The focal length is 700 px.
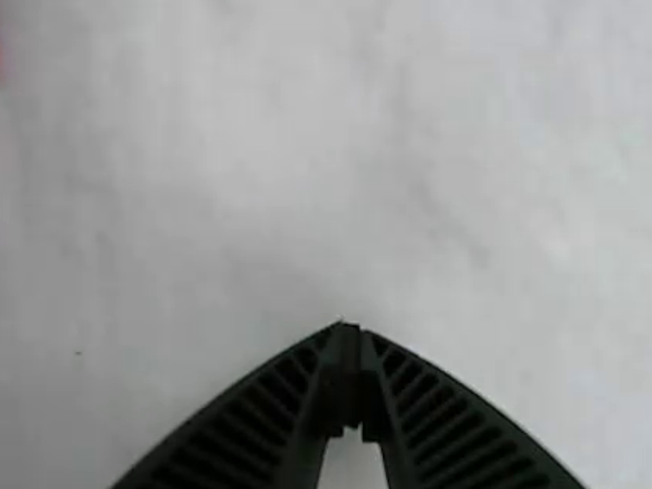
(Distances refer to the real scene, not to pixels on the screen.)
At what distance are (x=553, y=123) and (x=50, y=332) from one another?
10.0 centimetres

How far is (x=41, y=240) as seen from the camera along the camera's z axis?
13.7cm

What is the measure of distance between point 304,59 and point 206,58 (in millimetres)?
18

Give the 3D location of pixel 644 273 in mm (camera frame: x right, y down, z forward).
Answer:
(54, 5, 115)

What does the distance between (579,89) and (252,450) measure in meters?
0.08

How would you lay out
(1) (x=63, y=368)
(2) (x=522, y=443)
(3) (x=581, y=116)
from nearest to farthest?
(2) (x=522, y=443) < (3) (x=581, y=116) < (1) (x=63, y=368)

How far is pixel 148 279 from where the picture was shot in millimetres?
134

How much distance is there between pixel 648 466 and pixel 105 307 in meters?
0.10

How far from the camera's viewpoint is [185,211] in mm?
131

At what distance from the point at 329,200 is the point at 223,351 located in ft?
0.11

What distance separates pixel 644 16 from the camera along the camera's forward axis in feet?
0.36

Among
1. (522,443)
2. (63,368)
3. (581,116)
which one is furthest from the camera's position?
(63,368)

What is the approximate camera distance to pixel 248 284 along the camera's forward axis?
0.426ft

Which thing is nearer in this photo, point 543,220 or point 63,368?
point 543,220

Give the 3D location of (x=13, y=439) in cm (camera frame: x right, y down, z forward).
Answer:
(-6.0, 3.8, 14.3)

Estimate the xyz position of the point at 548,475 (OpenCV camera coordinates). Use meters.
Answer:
(0.029, 0.030, 0.088)

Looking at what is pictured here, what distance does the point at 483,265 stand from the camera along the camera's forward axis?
120mm

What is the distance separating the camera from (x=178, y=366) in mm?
134

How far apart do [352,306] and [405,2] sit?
0.175 ft

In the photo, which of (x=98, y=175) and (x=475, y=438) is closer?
(x=475, y=438)

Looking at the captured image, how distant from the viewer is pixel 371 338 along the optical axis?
119mm

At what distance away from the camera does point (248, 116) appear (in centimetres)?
12.6

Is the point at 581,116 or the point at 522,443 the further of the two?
the point at 581,116
